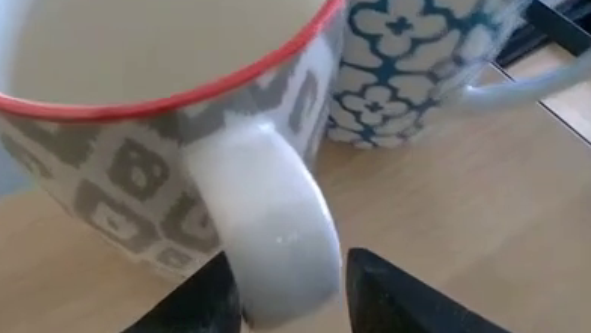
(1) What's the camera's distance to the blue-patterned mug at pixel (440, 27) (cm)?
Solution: 13.5
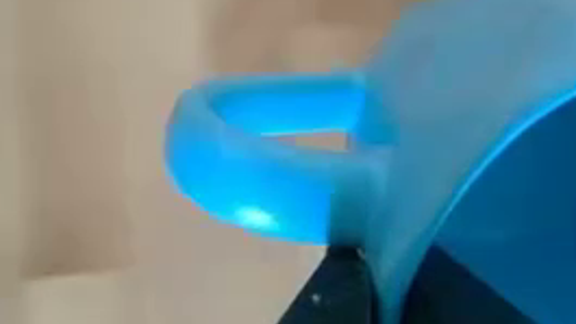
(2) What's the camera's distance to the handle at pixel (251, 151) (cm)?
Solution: 11.2
